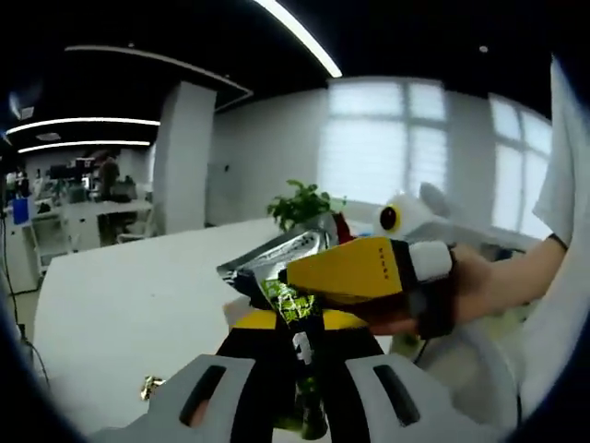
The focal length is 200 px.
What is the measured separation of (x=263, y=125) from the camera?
2994mm

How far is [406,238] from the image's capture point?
0.154 m

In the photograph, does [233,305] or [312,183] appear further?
[312,183]

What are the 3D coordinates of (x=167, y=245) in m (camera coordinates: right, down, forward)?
(-0.675, 0.127, 0.835)

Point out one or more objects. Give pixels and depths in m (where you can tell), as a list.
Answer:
- green tube (296, 305): 0.095 m
- tabletop (120, 323)

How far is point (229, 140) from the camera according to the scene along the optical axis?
3392 mm

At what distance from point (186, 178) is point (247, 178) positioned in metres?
1.065

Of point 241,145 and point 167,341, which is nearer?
point 167,341

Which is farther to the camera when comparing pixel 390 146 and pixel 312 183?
pixel 312 183

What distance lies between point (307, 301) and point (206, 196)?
4280mm

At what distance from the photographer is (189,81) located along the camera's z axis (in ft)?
6.771

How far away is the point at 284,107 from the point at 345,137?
1166mm

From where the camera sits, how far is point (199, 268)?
0.670 metres

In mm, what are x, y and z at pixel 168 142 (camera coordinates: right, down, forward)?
(-1854, -1101, 2163)

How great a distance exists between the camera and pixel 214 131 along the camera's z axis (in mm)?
3594

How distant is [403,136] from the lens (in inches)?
79.78

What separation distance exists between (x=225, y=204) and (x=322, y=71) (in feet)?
9.577

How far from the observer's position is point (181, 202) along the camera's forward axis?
2.539m
